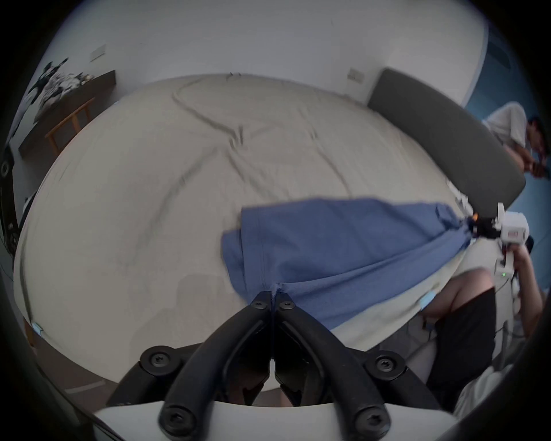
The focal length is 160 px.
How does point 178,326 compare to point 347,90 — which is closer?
point 178,326

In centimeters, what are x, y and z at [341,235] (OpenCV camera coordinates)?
(9.2, 2.0, 21.7)

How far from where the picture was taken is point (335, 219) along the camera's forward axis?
23.1 cm

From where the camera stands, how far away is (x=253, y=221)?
0.642ft

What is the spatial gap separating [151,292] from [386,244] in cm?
33.2

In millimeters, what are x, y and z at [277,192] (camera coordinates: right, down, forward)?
(3, -42, 236)

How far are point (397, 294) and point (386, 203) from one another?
0.18 metres

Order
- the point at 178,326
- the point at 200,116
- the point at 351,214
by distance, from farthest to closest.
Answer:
the point at 200,116, the point at 351,214, the point at 178,326

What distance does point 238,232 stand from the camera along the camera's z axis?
18.6cm

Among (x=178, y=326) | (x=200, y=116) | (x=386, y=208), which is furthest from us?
(x=200, y=116)

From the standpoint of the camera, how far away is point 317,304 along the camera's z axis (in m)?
0.16

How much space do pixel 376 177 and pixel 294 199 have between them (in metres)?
0.25

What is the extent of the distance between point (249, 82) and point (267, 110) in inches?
19.42

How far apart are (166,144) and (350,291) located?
40.0cm

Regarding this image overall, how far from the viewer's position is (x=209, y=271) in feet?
0.52

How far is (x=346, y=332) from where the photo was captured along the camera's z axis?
0.15m

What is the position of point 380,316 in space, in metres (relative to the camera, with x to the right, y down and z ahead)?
(0.146, 0.132, 0.172)

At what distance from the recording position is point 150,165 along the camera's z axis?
219mm

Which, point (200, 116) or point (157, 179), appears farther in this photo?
point (200, 116)

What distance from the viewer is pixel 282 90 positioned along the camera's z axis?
26.13 inches

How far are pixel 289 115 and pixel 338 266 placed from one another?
0.46m

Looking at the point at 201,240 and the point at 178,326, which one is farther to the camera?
the point at 201,240

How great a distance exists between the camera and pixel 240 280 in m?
0.16
